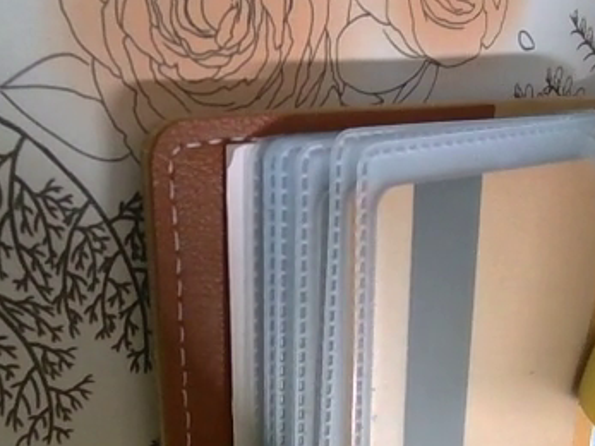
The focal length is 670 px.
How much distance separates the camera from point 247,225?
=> Approximately 3.2 in.
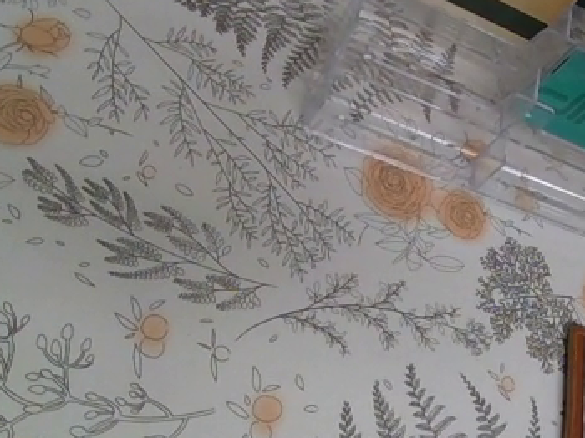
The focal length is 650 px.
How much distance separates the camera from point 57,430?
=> Approximately 9.8 in.
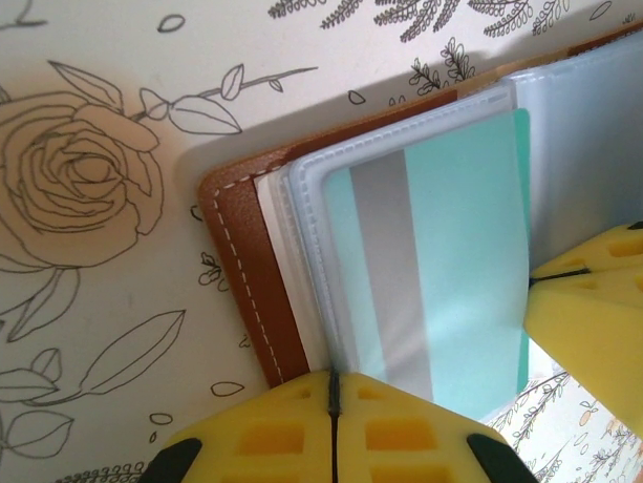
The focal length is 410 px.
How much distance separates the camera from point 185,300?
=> Approximately 2.9 in.
